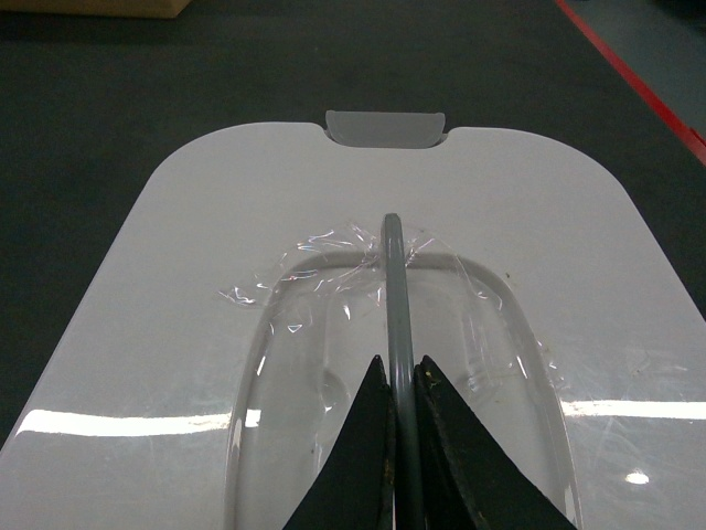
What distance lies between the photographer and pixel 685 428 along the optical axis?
121 mm

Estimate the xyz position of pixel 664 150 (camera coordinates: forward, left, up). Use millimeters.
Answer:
(567, -394, 160)

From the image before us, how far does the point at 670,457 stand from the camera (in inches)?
4.52

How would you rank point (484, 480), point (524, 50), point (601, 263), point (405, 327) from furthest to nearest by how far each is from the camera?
point (524, 50), point (601, 263), point (405, 327), point (484, 480)

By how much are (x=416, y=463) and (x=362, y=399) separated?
0.015m

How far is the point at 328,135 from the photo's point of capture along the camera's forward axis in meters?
0.216

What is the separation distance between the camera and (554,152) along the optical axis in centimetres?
21.2

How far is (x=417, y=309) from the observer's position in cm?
15.1

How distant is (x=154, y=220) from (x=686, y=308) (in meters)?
0.200

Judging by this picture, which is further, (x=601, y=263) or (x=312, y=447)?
(x=601, y=263)

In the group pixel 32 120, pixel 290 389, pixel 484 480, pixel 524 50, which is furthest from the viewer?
pixel 524 50

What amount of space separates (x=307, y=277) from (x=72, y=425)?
8.1 cm

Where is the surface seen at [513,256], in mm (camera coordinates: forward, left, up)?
(167, -58, 7)

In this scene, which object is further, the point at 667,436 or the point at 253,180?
the point at 253,180

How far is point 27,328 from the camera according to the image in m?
0.342

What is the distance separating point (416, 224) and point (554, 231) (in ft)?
0.182

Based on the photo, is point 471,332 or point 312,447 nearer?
point 312,447

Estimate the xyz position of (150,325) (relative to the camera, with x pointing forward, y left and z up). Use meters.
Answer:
(0.141, 0.067, -0.016)

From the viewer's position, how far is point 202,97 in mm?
621

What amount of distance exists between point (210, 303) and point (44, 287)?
316mm

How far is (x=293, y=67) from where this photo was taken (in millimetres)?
698

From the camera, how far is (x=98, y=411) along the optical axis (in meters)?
0.121

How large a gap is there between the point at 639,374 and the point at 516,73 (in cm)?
69.4
